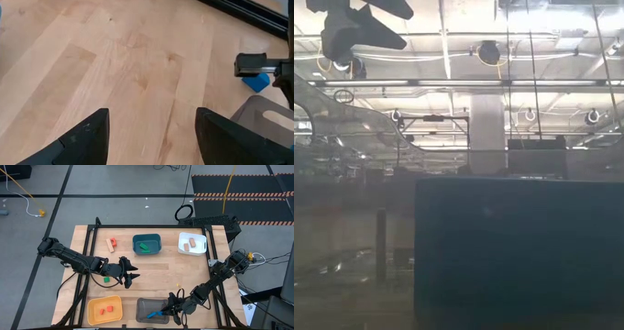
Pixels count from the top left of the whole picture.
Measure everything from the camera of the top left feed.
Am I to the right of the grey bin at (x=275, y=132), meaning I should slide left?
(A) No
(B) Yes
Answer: (A) No
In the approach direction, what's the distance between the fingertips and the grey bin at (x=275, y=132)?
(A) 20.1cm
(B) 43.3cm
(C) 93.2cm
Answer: (A) 20.1cm
